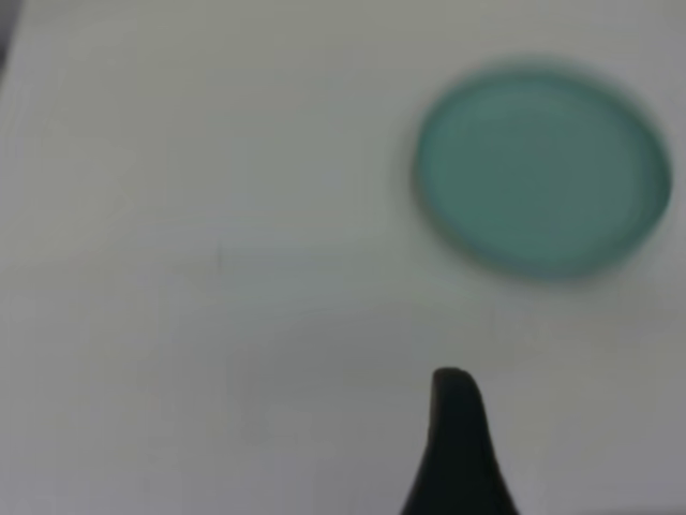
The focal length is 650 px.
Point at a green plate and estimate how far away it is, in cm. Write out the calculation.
Position in the image: (542, 166)
Edge pixels: (418, 138), (664, 208)
Size in pixels = sqrt((664 - 418)^2 + (208 - 138)^2) = 256 px
Actual size: about 19.8 cm
Depth = focal length * actual size / size in pixels = 650 * 19.8 / 256 = 50.3 cm
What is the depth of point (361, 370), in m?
0.453
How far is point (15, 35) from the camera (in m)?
0.610
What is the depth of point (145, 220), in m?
0.516
